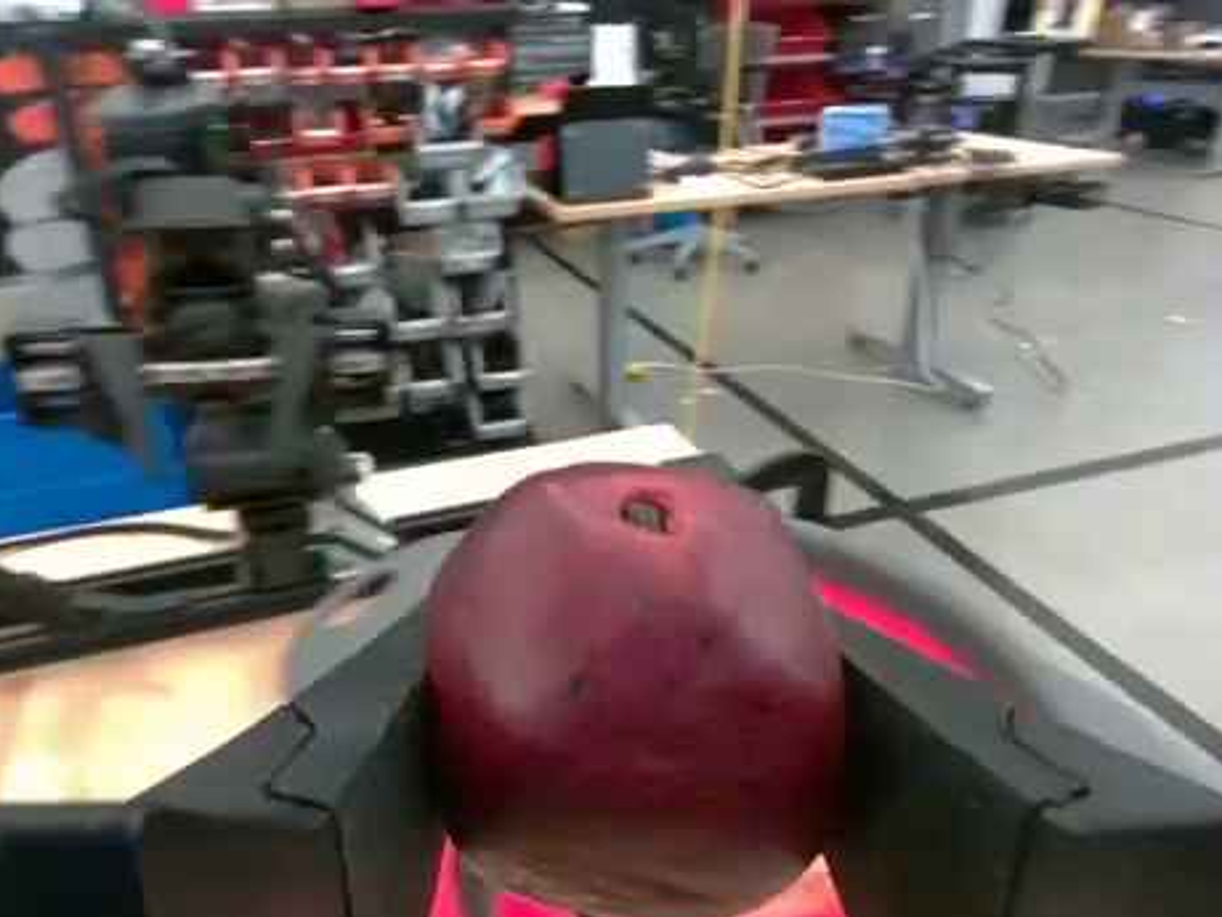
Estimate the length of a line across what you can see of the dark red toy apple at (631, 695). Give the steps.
Actual span ≈ 3.7 cm
Edges: (434, 695), (840, 695)
Apparent span = 840 - 434 = 406 px
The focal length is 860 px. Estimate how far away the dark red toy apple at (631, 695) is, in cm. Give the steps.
Depth = focal length * actual span / apparent span = 860 * 3.7 / 406 = 7.8 cm
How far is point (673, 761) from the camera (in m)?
0.072
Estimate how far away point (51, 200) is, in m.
2.253
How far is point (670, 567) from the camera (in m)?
0.074
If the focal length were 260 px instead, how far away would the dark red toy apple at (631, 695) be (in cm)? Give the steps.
Depth = focal length * actual span / apparent span = 260 * 3.7 / 406 = 2.4 cm
